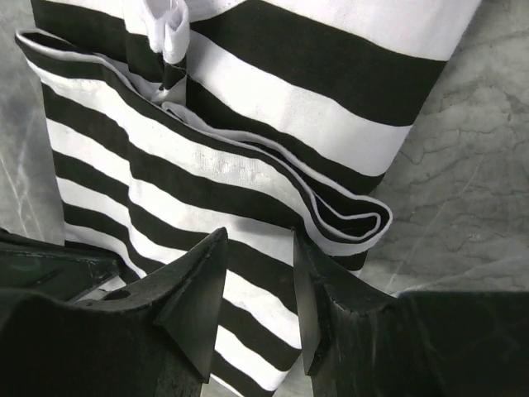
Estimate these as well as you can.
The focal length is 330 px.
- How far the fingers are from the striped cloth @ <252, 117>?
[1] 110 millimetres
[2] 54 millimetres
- 2
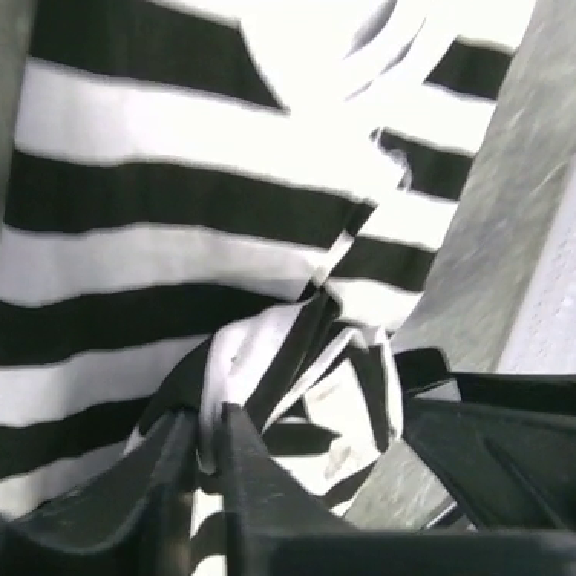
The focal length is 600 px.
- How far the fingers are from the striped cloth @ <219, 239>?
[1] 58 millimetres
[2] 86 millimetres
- 1
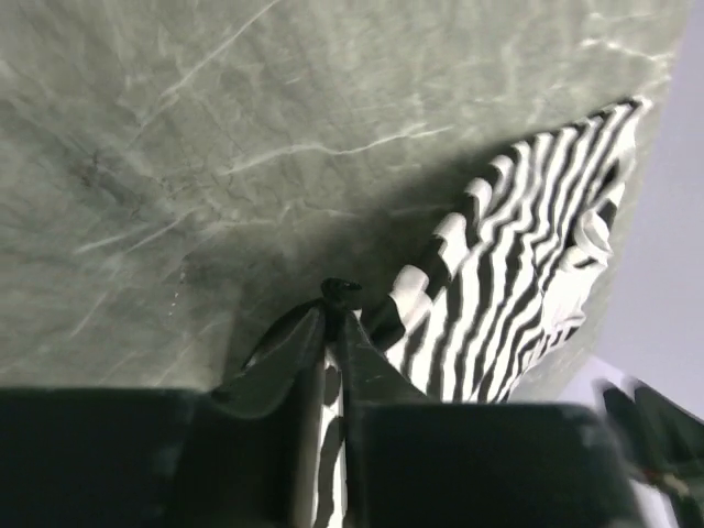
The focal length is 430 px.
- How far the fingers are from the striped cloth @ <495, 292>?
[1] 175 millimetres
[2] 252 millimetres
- 2
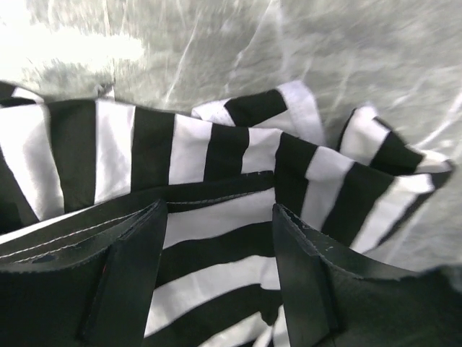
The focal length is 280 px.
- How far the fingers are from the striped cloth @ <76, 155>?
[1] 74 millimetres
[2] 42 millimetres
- 1
